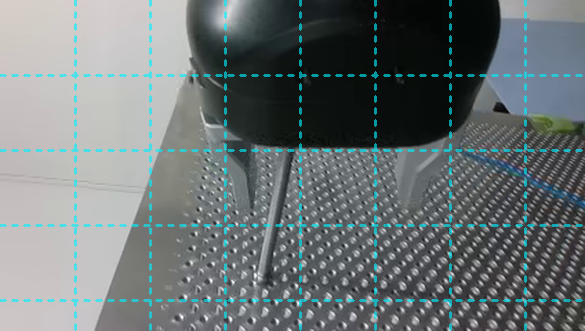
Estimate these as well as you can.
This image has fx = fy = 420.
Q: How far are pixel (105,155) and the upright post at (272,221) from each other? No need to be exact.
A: 120 cm
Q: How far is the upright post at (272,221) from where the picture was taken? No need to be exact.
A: 36 cm
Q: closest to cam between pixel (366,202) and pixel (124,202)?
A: pixel (366,202)
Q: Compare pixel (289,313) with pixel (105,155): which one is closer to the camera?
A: pixel (289,313)
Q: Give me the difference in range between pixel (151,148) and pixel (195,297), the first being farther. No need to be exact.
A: 101 cm
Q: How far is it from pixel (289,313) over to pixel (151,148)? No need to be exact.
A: 113 cm
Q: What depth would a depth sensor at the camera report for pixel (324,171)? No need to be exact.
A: 57 cm
